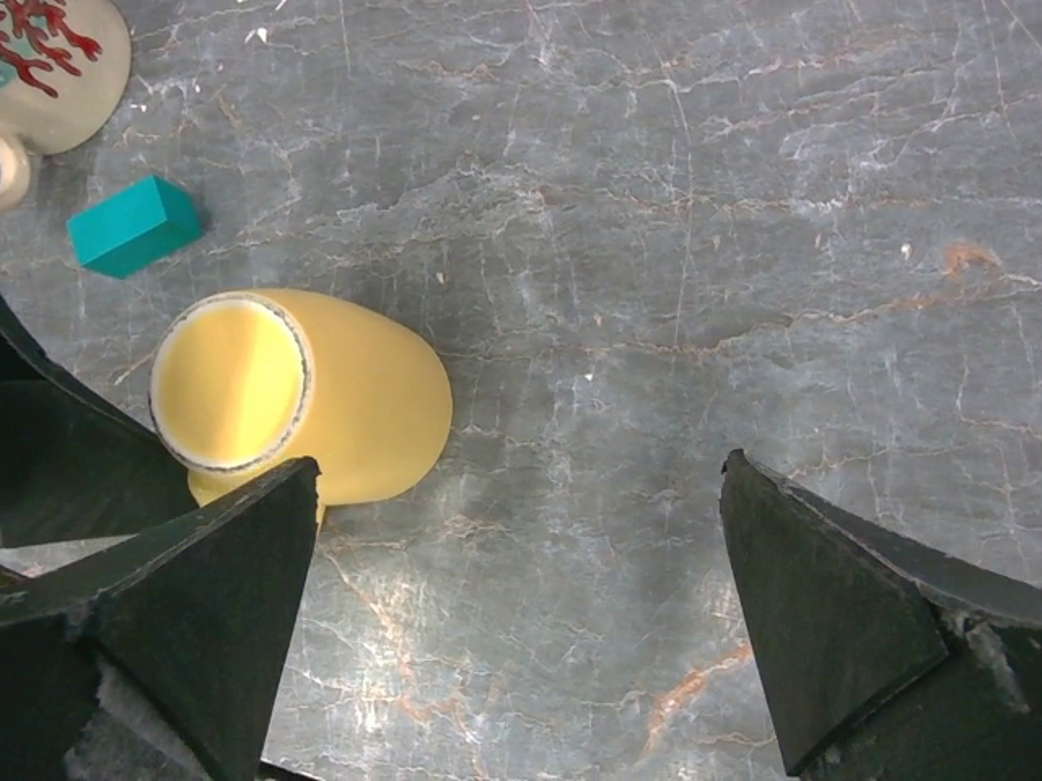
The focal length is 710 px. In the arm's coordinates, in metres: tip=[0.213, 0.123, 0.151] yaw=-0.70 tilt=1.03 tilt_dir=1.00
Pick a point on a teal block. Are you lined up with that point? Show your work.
Teal block: pixel (139, 226)
Going straight down, the gripper lands at: (594, 476)
Gap right in the image ≈ -0.202 m
Gap up in the image ≈ 0.112 m
Image right, in the arm's axes = (cos(yaw), sin(yaw)) = (cos(-0.70), sin(-0.70)) = (0.765, -0.644)
Image up, in the arm's axes = (-sin(yaw), cos(yaw)) = (0.644, 0.765)
Move = gap right * image right + gap up * image up = -0.202 * (0.765, -0.644) + 0.112 * (0.644, 0.765) = (-0.082, 0.216) m
New position = tip + move = (0.213, 0.123) + (-0.082, 0.216) = (0.131, 0.339) m
Distance to move = sqrt((-0.082)^2 + 0.216^2) = 0.231 m
Lined up (within 0.02 m)? 0.231 >= 0.02, so no
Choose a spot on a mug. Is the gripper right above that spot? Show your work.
Mug: pixel (292, 378)
Going straight down, the gripper lands at: (594, 476)
Gap right in the image ≈ -0.077 m
Gap up in the image ≈ 0.028 m
Image right, in the arm's axes = (cos(yaw), sin(yaw)) = (cos(-0.70), sin(-0.70)) = (0.765, -0.644)
Image up, in the arm's axes = (-sin(yaw), cos(yaw)) = (0.644, 0.765)
Move = gap right * image right + gap up * image up = -0.077 * (0.765, -0.644) + 0.028 * (0.644, 0.765) = (-0.041, 0.071) m
New position = tip + move = (0.213, 0.123) + (-0.041, 0.071) = (0.172, 0.194) m
Distance to move = sqrt((-0.041)^2 + 0.071^2) = 0.082 m
Lined up (within 0.02 m)? 0.082 >= 0.02, so no
